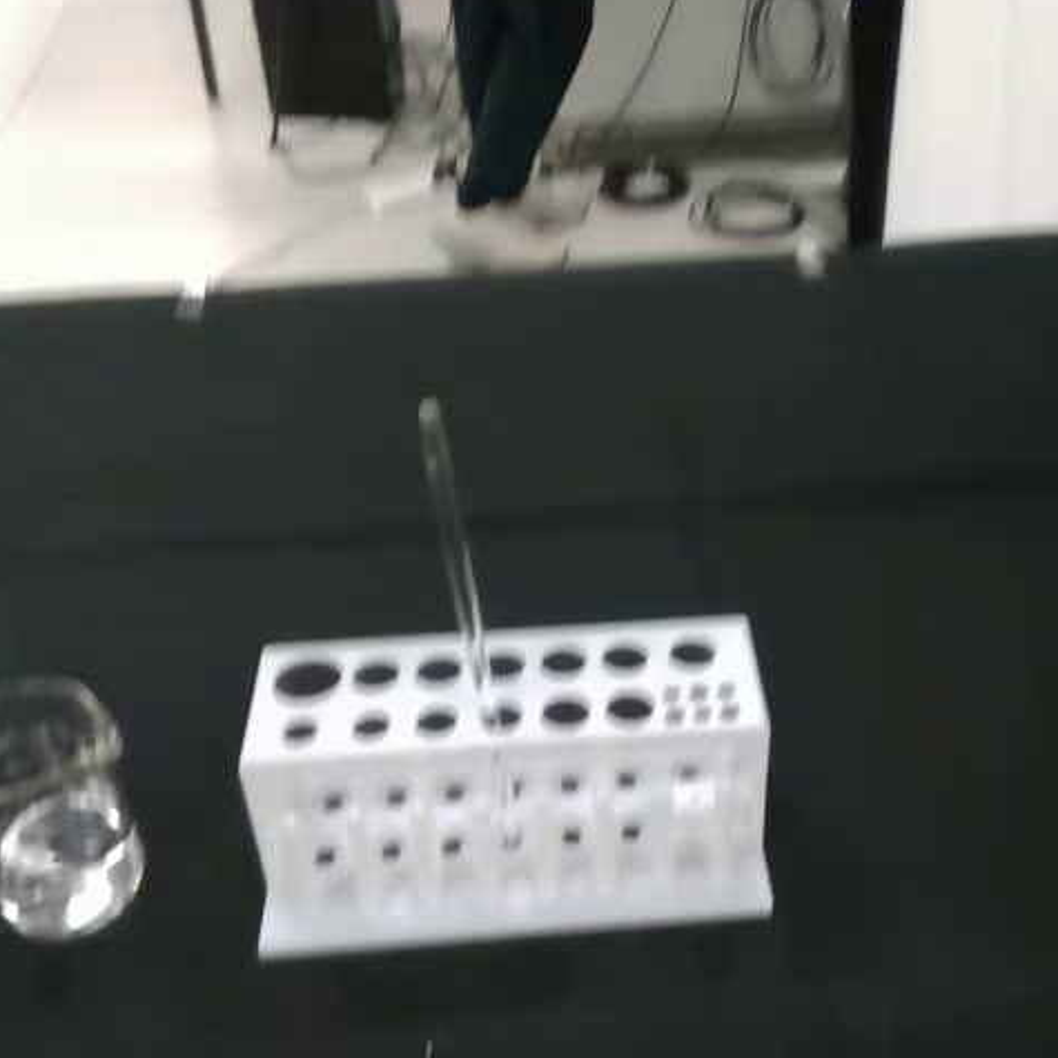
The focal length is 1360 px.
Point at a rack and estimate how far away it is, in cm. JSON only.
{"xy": [502, 782], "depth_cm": 60.3}
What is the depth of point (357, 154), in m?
3.022
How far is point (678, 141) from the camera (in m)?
3.073
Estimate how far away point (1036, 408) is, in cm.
94.8
